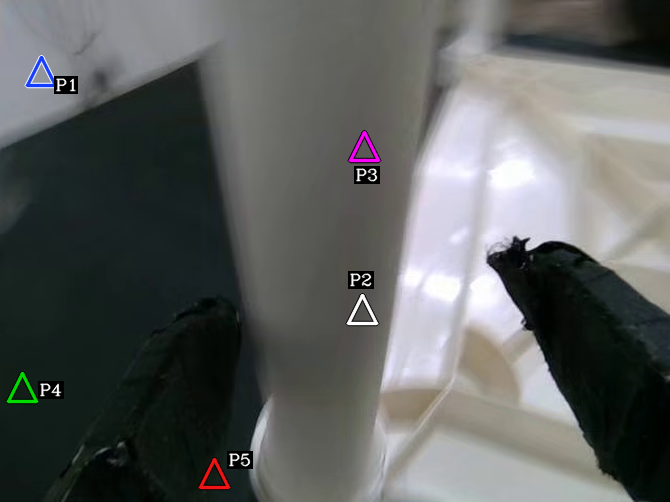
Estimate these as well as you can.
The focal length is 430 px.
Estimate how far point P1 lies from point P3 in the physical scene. 50.2 centimeters
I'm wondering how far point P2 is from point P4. 18.2 centimeters
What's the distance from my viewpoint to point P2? 8.2 centimeters
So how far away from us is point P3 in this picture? 6.2 centimeters
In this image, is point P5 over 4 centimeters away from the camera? Yes
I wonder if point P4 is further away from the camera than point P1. No
